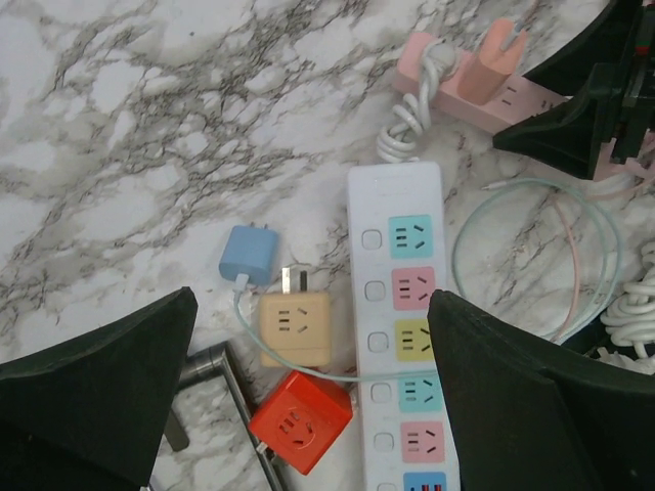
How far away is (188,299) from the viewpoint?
0.477ft

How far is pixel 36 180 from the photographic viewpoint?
0.377 m

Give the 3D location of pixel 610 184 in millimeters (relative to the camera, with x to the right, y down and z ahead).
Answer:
(264, -62, 374)

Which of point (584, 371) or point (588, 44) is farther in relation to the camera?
point (588, 44)

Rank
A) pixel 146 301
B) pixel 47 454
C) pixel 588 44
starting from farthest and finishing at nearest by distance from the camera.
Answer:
pixel 146 301
pixel 588 44
pixel 47 454

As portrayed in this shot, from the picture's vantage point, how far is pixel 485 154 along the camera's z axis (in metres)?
0.377

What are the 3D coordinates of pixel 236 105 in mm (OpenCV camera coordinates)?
(-89, -138, 381)

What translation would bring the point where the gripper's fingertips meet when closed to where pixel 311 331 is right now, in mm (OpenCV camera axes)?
(-8, 44, 161)

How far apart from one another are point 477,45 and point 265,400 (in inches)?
14.94

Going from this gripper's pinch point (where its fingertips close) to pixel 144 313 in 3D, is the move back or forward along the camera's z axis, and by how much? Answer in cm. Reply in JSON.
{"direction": "back", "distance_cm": 3.4}

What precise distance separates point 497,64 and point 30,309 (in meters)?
0.446

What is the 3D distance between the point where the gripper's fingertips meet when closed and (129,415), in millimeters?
70

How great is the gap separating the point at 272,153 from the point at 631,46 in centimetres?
27.3

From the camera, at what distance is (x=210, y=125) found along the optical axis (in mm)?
380

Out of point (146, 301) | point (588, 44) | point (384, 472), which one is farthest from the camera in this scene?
point (146, 301)

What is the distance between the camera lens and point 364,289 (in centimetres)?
33.2

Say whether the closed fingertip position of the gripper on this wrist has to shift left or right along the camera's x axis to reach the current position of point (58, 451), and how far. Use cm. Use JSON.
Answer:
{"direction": "left", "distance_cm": 4.4}

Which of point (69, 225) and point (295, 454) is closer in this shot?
point (295, 454)

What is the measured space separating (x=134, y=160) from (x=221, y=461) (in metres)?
0.291

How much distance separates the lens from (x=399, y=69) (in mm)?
322

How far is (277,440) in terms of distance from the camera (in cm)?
30.3

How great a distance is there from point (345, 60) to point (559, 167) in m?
0.214

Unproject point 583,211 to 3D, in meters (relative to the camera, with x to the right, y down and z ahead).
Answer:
(0.238, -0.037, 0.373)

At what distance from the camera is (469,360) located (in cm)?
10.7

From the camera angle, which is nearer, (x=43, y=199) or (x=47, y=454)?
(x=47, y=454)

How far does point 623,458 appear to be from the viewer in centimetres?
5.7

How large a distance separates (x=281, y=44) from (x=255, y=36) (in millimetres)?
27
